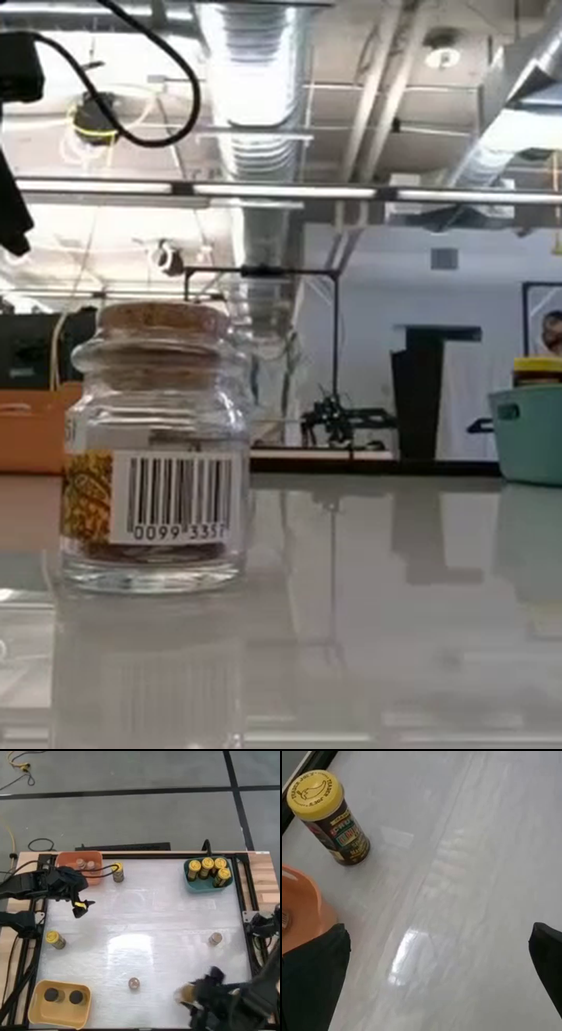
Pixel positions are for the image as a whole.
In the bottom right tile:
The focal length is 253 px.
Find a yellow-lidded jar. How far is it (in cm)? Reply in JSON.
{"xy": [327, 817], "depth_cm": 23.0}
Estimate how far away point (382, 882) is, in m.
0.307
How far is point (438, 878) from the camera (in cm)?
30.2
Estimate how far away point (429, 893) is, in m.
0.297
